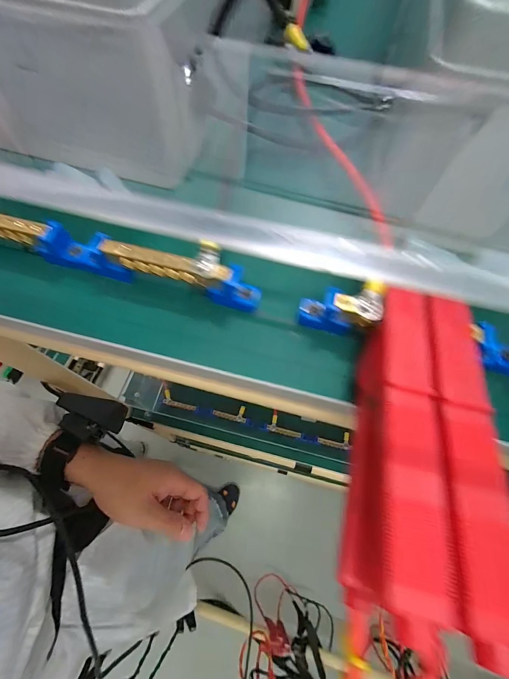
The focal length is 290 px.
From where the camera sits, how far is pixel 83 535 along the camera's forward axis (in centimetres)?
33.1

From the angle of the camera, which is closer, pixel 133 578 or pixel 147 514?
pixel 147 514

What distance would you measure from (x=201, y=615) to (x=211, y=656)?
0.121 metres

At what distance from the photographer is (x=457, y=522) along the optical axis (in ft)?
0.276

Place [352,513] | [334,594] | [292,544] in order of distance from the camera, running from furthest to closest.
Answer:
[292,544]
[334,594]
[352,513]

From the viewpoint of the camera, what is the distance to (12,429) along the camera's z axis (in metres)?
0.283

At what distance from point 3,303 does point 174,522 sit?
25.9 centimetres

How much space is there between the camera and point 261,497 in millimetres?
1220

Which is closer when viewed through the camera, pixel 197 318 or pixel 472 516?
pixel 472 516

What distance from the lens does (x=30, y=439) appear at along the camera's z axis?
0.287 meters

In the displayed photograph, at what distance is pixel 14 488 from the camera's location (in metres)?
0.266

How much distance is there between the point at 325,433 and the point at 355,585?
0.477 meters

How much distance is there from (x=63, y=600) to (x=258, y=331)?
0.369 m

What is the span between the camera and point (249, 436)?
0.563m

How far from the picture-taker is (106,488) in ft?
0.936

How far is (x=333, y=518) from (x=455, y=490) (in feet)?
4.091

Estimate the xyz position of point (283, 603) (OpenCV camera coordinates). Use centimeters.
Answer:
(9.2, 83.2, 91.2)

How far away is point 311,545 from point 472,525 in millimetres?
1248

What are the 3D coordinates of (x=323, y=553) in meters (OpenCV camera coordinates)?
(0.255, 0.790, 1.067)

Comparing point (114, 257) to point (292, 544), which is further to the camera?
point (292, 544)

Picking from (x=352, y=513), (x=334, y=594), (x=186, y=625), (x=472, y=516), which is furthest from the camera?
(x=334, y=594)

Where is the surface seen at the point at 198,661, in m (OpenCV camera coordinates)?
(-0.132, 0.755, 0.678)

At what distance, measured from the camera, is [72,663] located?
31.1cm
